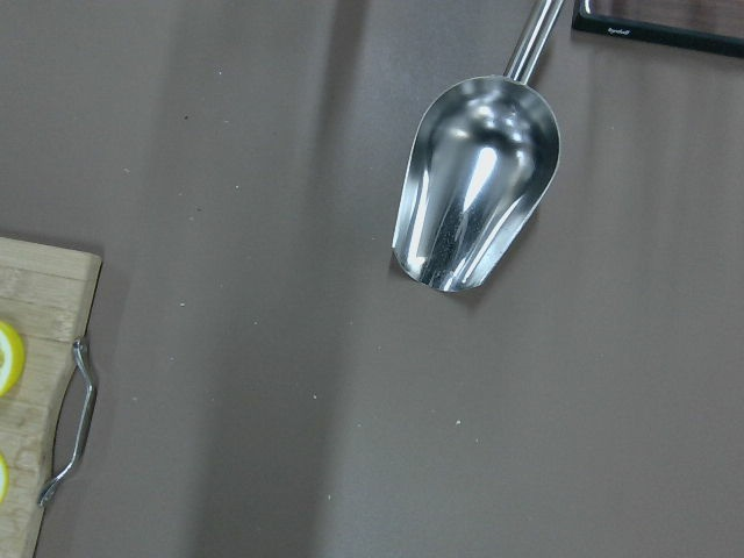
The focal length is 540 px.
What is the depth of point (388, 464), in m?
0.38
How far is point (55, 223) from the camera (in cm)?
40.1
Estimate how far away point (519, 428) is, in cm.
37.9
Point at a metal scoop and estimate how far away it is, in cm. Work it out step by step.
Position in the image: (486, 144)
Edges: (422, 120), (557, 162)
Span in pixels = sqrt((557 - 422)^2 + (162 - 120)^2) = 141 px
True span: about 9.7 cm
Distance from the camera = focal length * true span / span in pixels = 540 * 9.7 / 141 = 37.1 cm
